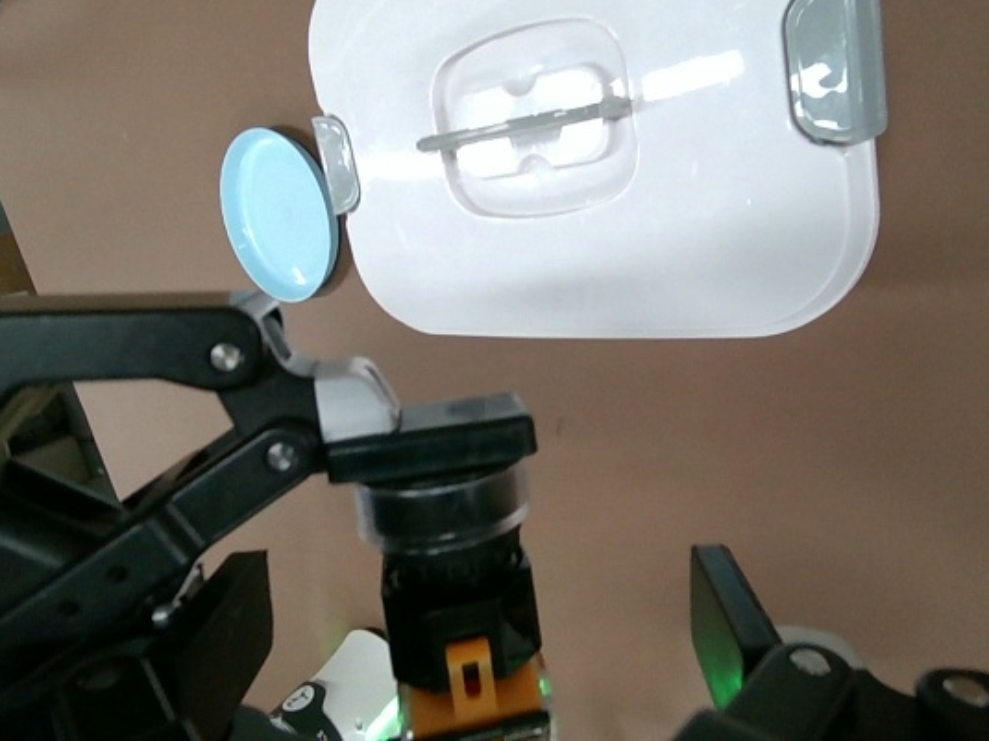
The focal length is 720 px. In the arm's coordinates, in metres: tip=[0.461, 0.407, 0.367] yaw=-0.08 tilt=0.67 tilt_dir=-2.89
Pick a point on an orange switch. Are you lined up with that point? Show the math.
Orange switch: pixel (470, 693)
Where the gripper would land if lowered straight down: (782, 303)
Error right in the picture ≈ -0.040 m
Error up in the picture ≈ -0.099 m
Picture right, in the arm's axes = (cos(yaw), sin(yaw)) = (cos(-0.08), sin(-0.08)) = (0.997, -0.080)
Picture up, in the arm's axes = (-sin(yaw), cos(yaw)) = (0.080, 0.997)
Move = error right × picture right + error up × picture up = -0.040 × (0.997, -0.080) + (-0.099) × (0.080, 0.997) = (-0.048, -0.096) m
New position = tip + move = (0.461, 0.407) + (-0.048, -0.096) = (0.413, 0.311) m
Length of the move = √((-0.048)² + (-0.096)²) = 0.107 m
Lined up (within 0.02 m)? 0.107 ≥ 0.02, so no
